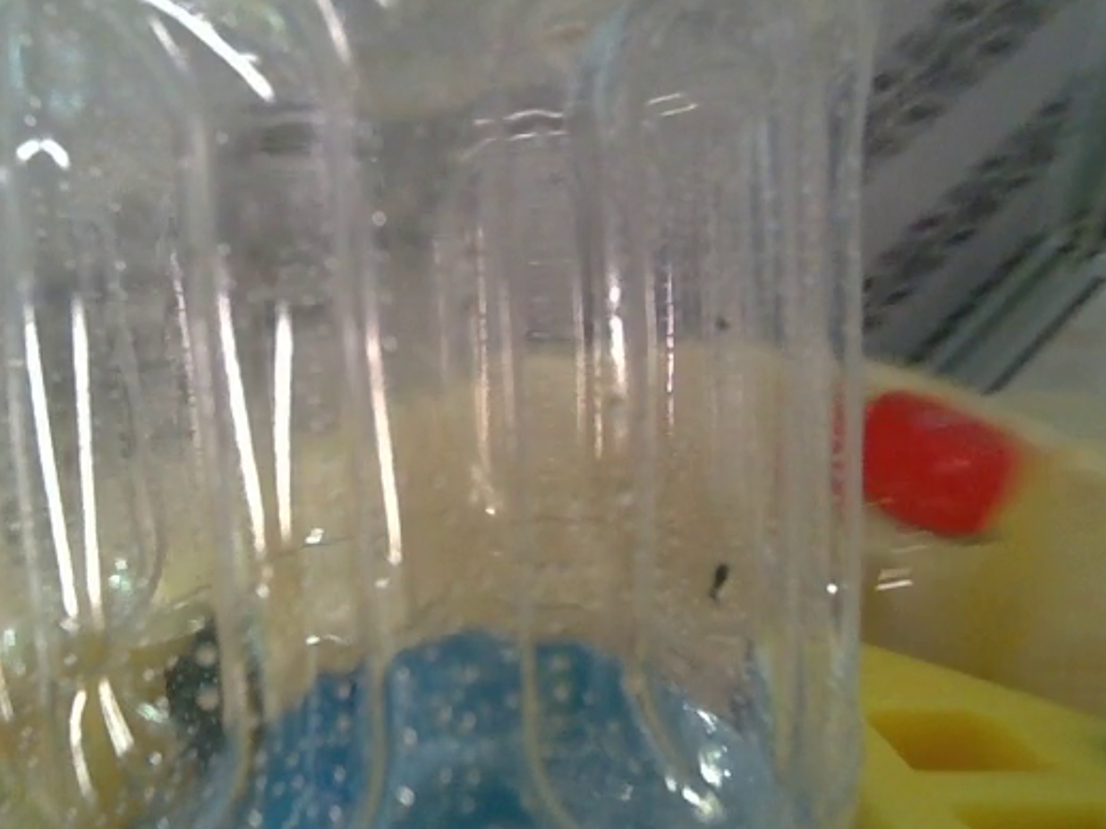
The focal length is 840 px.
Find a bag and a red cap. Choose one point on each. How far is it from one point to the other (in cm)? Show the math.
Bag: pixel (1083, 574), depth ≈ 15.9 cm
Red cap: pixel (930, 463), depth ≈ 16.6 cm
Difference across the image ≈ 3.3 cm
Depth difference = 16.6 - 15.9 = 0.7 cm
Straight-line distance = √(difference across the image² + depth difference²) = √(3.3² + 0.7²) = 3.4 cm
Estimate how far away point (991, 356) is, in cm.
51.8
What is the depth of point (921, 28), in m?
0.36
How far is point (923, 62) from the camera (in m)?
0.38
